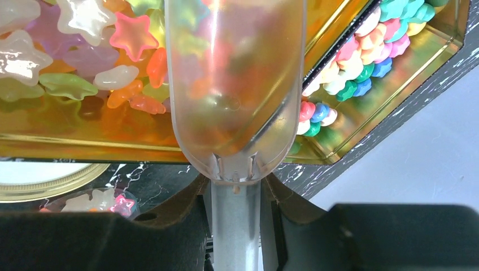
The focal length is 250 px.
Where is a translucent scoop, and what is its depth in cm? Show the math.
Position in the image: (235, 39)
Edges: (175, 135), (294, 135)
Size in pixels = 294 − 175 = 119 px
True size ≈ 5.6 cm
Distance = focal length × true size / size in pixels = 250 × 5.6 / 119 = 11.8 cm
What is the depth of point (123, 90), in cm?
12.3
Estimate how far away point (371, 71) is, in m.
0.245
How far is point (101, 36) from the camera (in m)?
0.102
